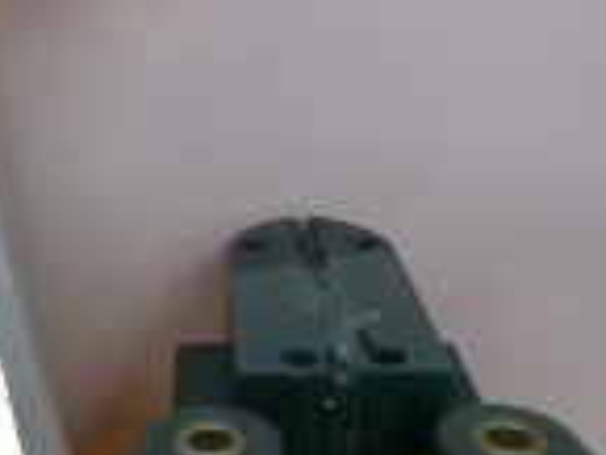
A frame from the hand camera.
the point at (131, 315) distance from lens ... 0.126 m
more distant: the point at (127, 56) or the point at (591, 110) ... the point at (591, 110)
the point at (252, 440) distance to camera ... 0.071 m
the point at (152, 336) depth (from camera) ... 0.127 m
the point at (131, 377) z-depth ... 0.127 m
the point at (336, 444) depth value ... 0.081 m
